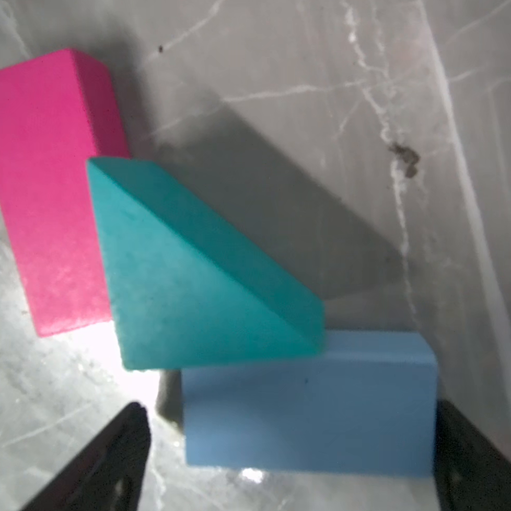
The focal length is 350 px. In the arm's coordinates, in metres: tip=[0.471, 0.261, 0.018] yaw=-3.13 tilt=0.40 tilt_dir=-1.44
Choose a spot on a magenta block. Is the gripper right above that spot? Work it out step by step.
Magenta block: at (48, 188)
Going straight down, the gripper lands at: (286, 428)
Offset right in the image: about -0.054 m
Offset up in the image: about 0.059 m
Image right, in the arm's axes = (cos(yaw), sin(yaw)) = (cos(-3.13), sin(-3.13)) = (-1.000, -0.012)
Image up, in the arm's axes = (-sin(yaw), cos(yaw)) = (0.012, -1.000)
Move = offset right * image right + offset up * image up = -0.054 * (-1.000, -0.012) + 0.059 * (0.012, -1.000) = (0.055, -0.058) m
Goal = tip + move = (0.471, 0.261) + (0.055, -0.058) = (0.526, 0.203) m
Length of the move = sqrt(0.055^2 + (-0.058)^2) = 0.080 m
Lined up (within 0.02 m)? 0.080 >= 0.02, so no
